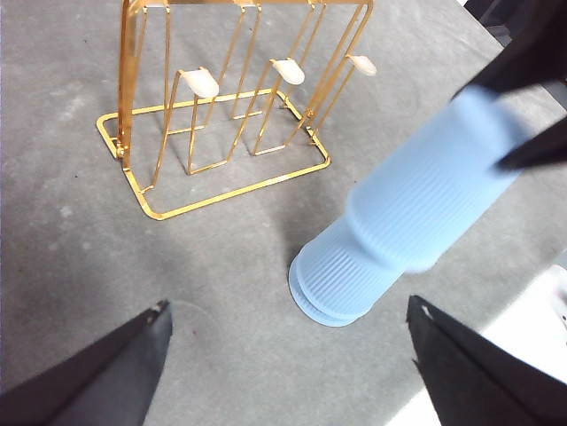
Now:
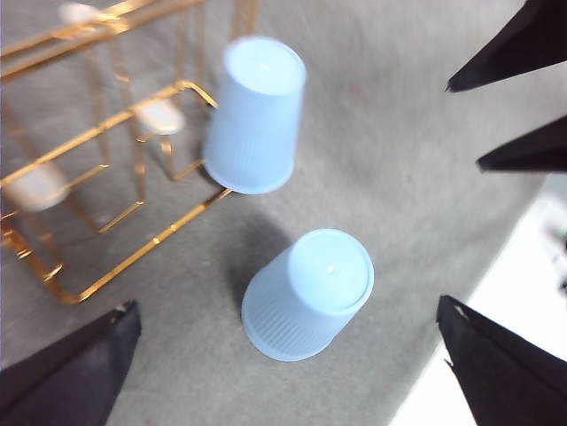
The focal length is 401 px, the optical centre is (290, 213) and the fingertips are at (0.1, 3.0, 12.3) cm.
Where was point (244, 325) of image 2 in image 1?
[289, 281]
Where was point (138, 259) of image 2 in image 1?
[213, 203]
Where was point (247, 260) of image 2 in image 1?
[300, 233]
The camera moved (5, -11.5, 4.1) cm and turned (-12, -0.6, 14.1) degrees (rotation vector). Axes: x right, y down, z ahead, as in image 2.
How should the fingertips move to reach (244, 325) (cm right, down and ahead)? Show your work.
Same point in image 1: (289, 281)
Lens distortion: small
Corrected for the turn = (289, 281) rotated by (12, 0.6, -14.1) degrees = (299, 195)
Disparity in y = 195 − 325 = -130 px
Pixels from centre = 195 − 213 = -18 px
Depth = (focal length × move down − pixels from centre × move ahead) ÷ disparity = (401 × (-11.5) − (-18) × 4.1) ÷ (-130) = (-4611.5 − (-73.8)) ÷ (-130) = -4537.7 ÷ (-130) = 34.9 cm
Right of the camera = (x − centre x) × depth ÷ focal length = (244 − 290) × 34.9 ÷ 401 = -4.0 cm
Down from the camera = (y − centre y) × depth ÷ focal length = (325 − 213) × 34.9 ÷ 401 = 9.7 cm
Offset = (right, down, depth) − fingertips = (-4.0, 9.7, 34.9) − (0.1, 3.0, 12.3) = (-4.1, 6.7, 22.6) cm
Between the fingers? no
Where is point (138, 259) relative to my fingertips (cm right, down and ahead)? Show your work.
Same point in image 1: (213, 203)
Lens distortion: small
Corrected for the turn = (213, 203) rotated by (12, 0.6, -14.1) degrees = (205, 138)
Disparity in y = 138 − 259 = -121 px
Pixels from centre = 138 − 213 = -75 px
Depth = (focal length × move down − pixels from centre × move ahead) ÷ disparity = (401 × (-11.5) − (-75) × 4.1) ÷ (-121) = (-4611.5 − (-307.5)) ÷ (-121) = -4304 ÷ (-121) = 35.6 cm
Right of the camera ≈ -13.3 cm
Down from the camera ≈ 4.1 cm
Offset = (right, down, depth) − fingertips = (-13.3, 4.1, 35.6) − (0.1, 3.0, 12.3) = (-13.4, 1.1, 23.3) cm
Between the fingers? no
